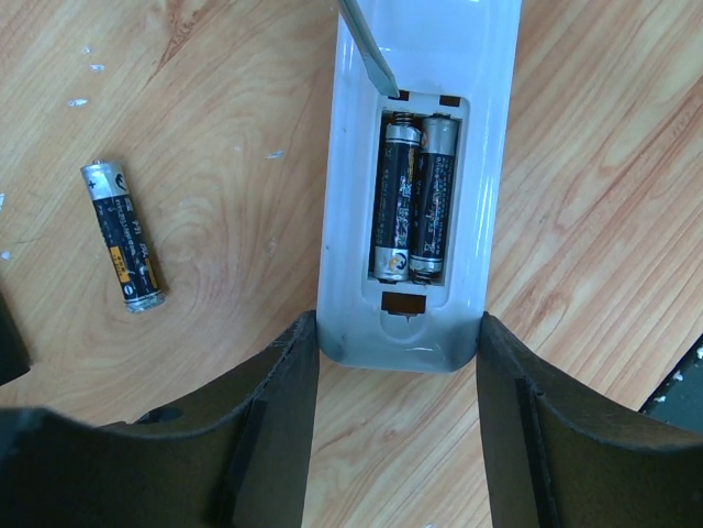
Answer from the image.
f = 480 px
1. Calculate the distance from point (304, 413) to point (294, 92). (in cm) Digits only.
9.0
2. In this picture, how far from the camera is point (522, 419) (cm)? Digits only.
9.0
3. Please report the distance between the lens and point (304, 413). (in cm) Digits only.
12.0
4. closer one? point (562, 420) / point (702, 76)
point (562, 420)
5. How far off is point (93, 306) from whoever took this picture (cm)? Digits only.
15.0
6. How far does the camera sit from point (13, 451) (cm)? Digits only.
3.7
